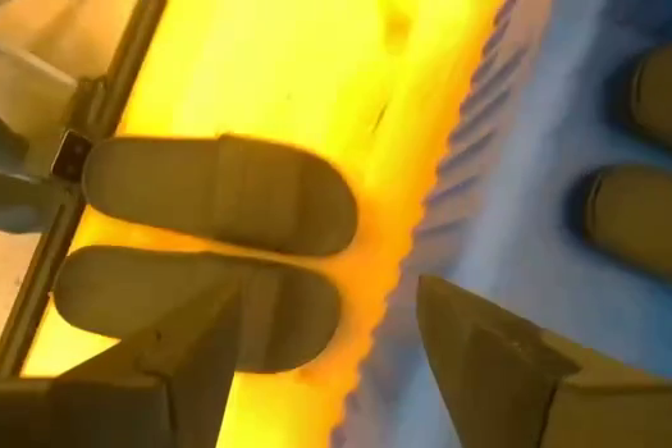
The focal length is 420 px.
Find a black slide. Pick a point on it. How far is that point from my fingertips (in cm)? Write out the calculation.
Where the fingertips would meet: pixel (334, 299), depth ≈ 10.9 cm
Black slide: pixel (240, 191), depth ≈ 35.8 cm
Forward = object depth - fingertip depth = 35.8 - 10.9 = 24.9 cm
Right of the fingertips ≈ -5.7 cm
Down from the fingertips ≈ -5.1 cm
Straight-line distance = √(forward² + right² + down²) = √(24.9² + (-5.7)² + (-5.1)²) = 26.0 cm
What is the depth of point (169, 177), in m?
0.367
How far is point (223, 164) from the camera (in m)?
0.361
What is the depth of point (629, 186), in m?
0.338
